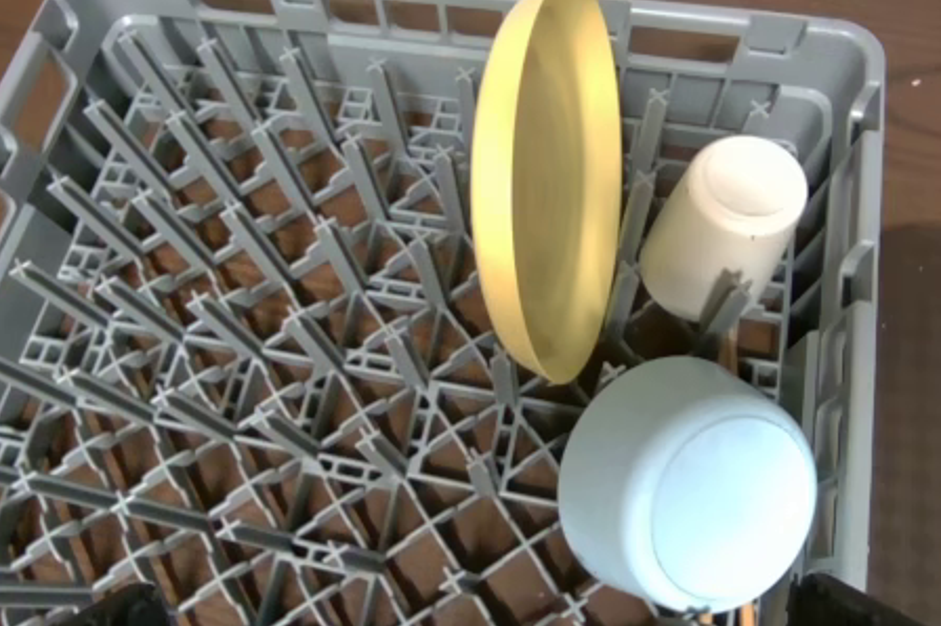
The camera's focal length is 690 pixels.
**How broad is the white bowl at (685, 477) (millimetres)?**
107

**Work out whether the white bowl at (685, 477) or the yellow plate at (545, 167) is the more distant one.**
yellow plate

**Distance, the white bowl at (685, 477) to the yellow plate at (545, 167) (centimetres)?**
17.6

